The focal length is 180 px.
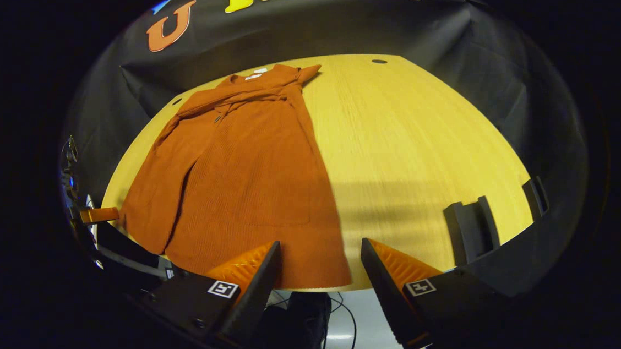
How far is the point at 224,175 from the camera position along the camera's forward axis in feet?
0.705

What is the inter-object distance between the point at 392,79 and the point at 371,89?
0.332 ft

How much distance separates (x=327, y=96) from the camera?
32.3 cm

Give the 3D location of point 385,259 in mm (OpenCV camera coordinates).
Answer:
(52, 69, 105)

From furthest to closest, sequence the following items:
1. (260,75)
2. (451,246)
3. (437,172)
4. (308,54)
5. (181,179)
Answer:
1. (308,54)
2. (260,75)
3. (181,179)
4. (437,172)
5. (451,246)

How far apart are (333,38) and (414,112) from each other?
1.679 feet

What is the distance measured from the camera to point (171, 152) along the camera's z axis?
0.909ft

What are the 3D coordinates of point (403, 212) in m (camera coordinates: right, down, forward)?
(0.095, 0.045, 0.160)

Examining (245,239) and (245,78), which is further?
(245,78)

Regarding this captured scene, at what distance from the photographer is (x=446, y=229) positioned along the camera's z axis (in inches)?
5.34

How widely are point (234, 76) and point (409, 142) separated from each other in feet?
1.918

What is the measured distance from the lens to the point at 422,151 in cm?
20.3

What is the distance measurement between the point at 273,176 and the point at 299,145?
0.206 ft

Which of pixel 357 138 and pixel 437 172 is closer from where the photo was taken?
pixel 437 172

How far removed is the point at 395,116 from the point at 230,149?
0.272 m

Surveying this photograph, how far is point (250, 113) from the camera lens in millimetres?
314

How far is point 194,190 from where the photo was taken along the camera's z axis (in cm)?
20.1

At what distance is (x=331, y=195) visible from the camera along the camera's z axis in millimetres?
184

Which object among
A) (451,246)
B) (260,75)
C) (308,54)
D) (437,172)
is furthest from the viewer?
(308,54)

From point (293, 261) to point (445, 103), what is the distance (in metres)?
0.420

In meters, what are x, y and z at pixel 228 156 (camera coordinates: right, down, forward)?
(-0.120, -0.029, 0.238)

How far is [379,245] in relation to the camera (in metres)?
0.126

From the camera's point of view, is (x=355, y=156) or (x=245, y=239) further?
(x=355, y=156)
